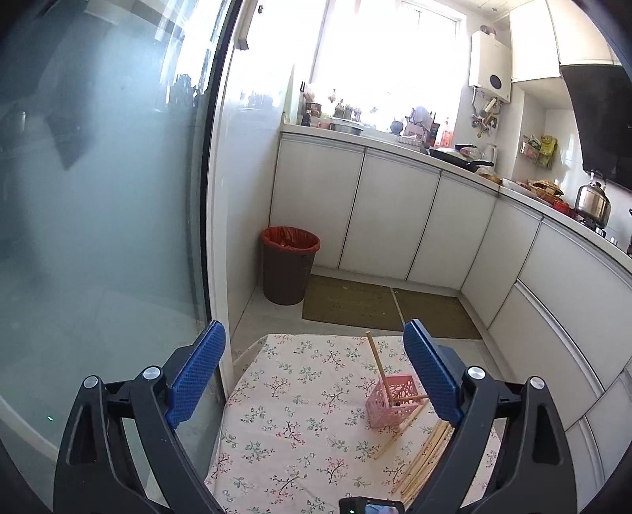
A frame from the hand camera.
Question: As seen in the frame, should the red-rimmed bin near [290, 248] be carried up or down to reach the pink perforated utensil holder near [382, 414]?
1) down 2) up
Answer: 1) down

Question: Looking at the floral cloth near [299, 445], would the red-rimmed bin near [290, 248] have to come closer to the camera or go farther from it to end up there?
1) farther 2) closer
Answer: 2) closer

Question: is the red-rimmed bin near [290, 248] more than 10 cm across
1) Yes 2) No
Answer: 1) Yes

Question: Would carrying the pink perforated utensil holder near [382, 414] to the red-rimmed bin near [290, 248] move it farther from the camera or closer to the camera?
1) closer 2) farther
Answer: 2) farther

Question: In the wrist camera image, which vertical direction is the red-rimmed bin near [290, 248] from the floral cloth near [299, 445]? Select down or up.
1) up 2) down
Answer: 1) up

